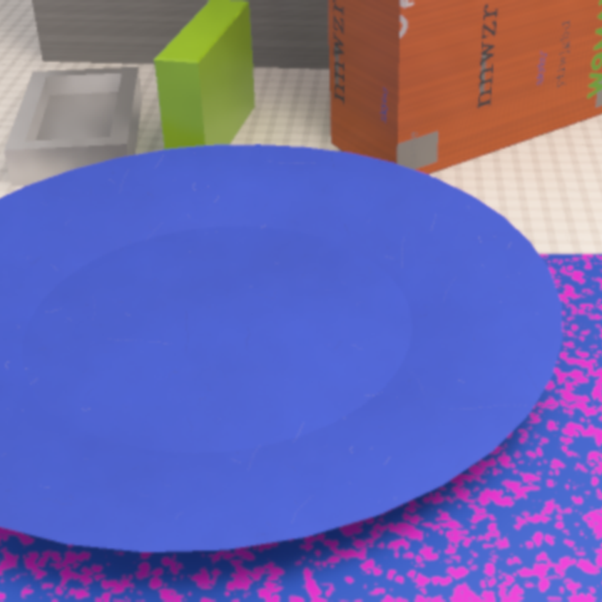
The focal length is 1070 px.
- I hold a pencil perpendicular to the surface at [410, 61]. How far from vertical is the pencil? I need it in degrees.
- 90°
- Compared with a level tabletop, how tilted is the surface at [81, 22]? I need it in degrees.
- 90°
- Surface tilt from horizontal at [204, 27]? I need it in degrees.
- 0°
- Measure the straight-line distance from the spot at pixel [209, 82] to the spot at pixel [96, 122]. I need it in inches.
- 2.8 inches
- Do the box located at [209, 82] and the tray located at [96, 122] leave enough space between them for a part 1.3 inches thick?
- no
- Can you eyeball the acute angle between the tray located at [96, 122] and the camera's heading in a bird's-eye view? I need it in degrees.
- 3°
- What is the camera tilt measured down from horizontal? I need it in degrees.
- 34°
